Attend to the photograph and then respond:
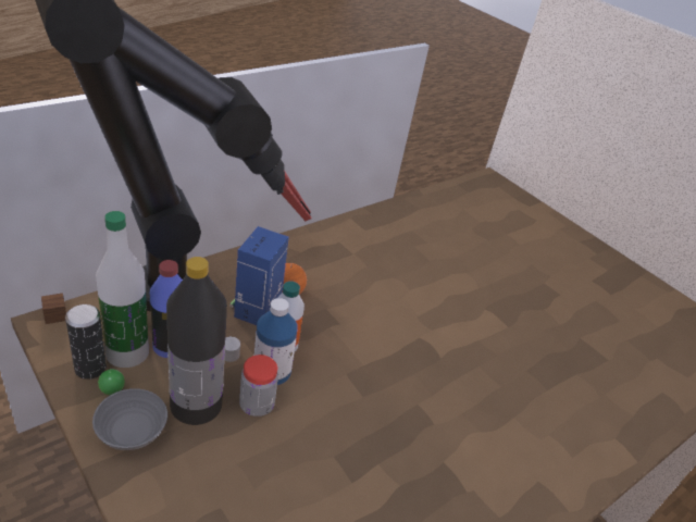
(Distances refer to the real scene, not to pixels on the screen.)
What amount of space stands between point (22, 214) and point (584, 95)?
4.520 feet

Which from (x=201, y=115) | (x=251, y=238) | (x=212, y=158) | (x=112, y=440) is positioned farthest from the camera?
(x=212, y=158)

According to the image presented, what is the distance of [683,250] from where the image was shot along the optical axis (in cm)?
151.0

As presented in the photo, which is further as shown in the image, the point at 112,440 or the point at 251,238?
the point at 251,238

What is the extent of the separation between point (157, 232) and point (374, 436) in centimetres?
51.5

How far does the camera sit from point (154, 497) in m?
0.93

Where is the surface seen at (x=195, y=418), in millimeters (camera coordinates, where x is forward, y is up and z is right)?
(1027, -257, -250)

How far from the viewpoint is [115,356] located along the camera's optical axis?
3.570 feet

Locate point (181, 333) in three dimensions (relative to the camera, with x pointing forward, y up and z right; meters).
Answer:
(0.908, -0.105, -0.242)

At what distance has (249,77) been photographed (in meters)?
1.62

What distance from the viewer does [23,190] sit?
1.41 meters

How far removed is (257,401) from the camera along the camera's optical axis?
1.04 metres

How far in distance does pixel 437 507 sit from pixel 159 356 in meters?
0.55

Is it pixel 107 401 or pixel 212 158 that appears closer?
pixel 107 401

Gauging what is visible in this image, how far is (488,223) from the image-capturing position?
5.418 ft

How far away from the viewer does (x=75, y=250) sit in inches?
62.56

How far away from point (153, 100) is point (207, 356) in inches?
31.17
